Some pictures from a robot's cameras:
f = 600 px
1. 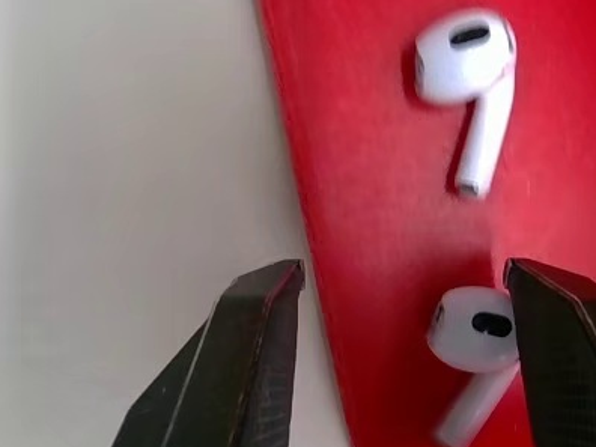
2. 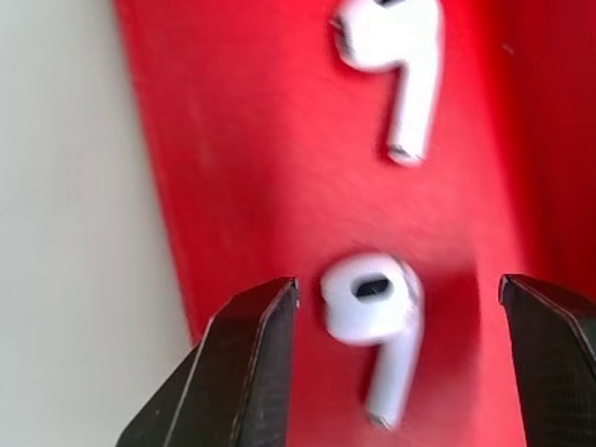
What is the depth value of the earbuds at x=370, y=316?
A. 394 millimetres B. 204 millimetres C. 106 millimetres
C

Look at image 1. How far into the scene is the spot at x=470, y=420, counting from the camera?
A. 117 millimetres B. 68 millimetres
A

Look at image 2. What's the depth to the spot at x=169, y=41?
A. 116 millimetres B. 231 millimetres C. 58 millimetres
A

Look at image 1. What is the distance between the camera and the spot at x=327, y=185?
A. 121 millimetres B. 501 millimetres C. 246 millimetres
A

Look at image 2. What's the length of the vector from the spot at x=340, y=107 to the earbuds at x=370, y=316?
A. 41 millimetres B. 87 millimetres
A

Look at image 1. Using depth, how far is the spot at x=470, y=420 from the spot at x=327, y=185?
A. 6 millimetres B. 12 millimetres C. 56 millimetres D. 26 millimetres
C

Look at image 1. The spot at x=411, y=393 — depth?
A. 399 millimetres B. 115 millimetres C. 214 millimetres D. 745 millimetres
B

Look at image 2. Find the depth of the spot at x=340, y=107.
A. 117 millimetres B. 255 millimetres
A

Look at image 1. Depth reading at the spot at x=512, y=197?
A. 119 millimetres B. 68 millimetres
A

